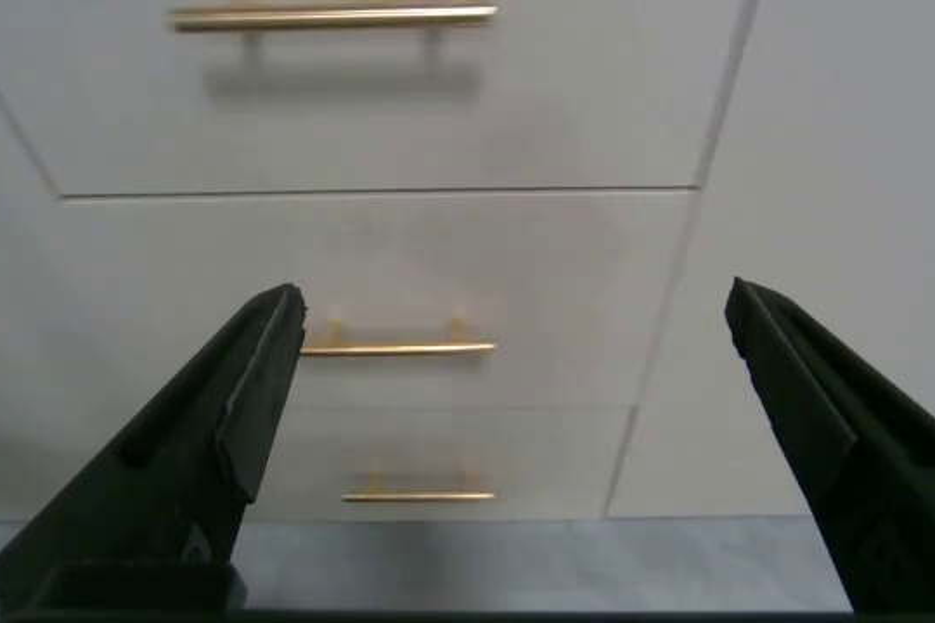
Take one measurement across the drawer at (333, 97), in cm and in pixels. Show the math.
Real span: about 41.9 cm
Edge pixels: (2, 97), (715, 97)
Apparent span = 715 - 2 = 713 px
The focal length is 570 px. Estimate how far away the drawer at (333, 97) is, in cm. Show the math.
Depth = focal length * real span / apparent span = 570 * 41.9 / 713 = 33.5 cm
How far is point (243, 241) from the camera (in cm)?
40.2
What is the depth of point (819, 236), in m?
0.433
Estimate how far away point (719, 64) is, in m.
0.339
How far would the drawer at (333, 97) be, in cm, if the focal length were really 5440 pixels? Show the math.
Depth = focal length * real span / apparent span = 5440 * 41.9 / 713 = 319.7 cm
